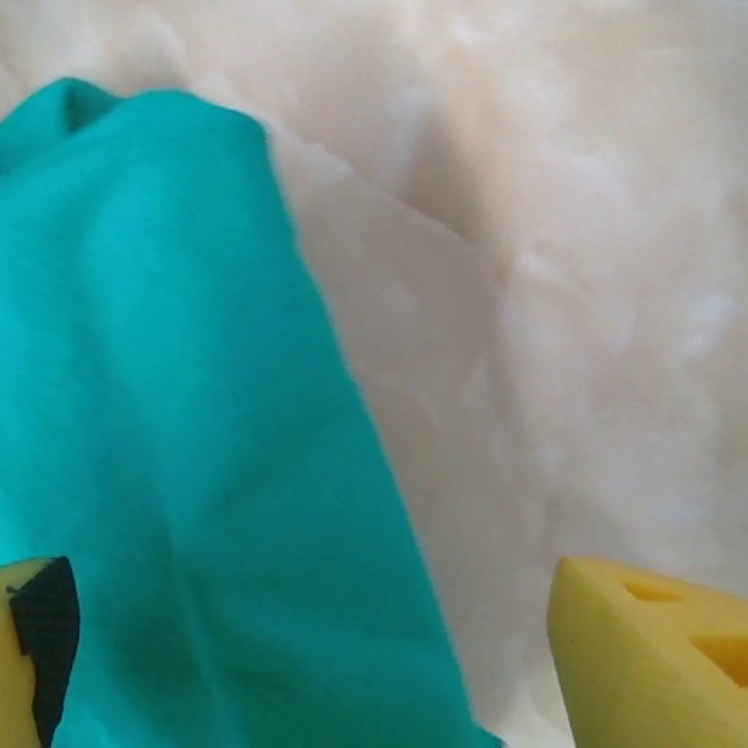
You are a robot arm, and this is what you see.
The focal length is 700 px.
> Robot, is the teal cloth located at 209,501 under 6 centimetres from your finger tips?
Yep
